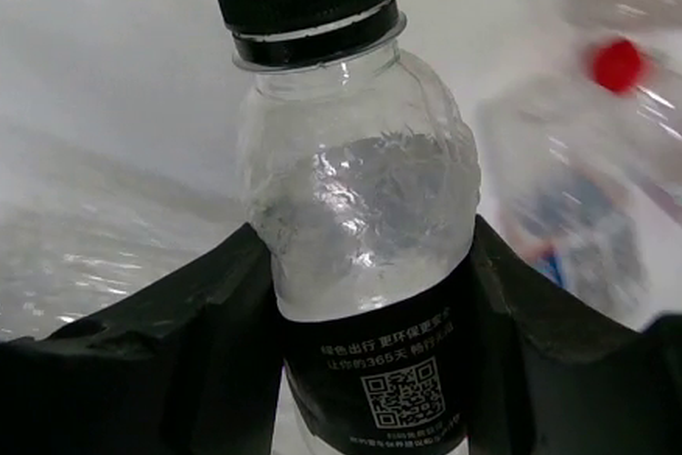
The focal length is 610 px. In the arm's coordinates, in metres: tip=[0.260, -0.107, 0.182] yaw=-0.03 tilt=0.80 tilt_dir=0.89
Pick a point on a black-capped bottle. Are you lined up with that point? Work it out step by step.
Black-capped bottle: pixel (358, 179)
Where the gripper would land if lowered vertically: (202, 105)
Offset right in the picture ≈ -0.024 m (as if seen from straight overhead; perspective puts the point's pixel right of the landing spot)
Offset up in the picture ≈ 0.025 m (as if seen from straight overhead; perspective puts the point's pixel below the landing spot)
Picture right, in the arm's axes = (cos(yaw), sin(yaw)) = (cos(-0.03), sin(-0.03)) = (1.000, -0.030)
Picture up, in the arm's axes = (-sin(yaw), cos(yaw)) = (0.030, 1.000)
Move = offset right * picture right + offset up * picture up = -0.024 * (1.000, -0.030) + 0.025 * (0.030, 1.000) = (-0.023, 0.026) m
Goal = tip + move = (0.260, -0.107) + (-0.023, 0.026) = (0.237, -0.081) m
Distance to move = sqrt((-0.023)^2 + 0.026^2) = 0.035 m
Lined up (within 0.02 m)? 0.035 >= 0.02, so no
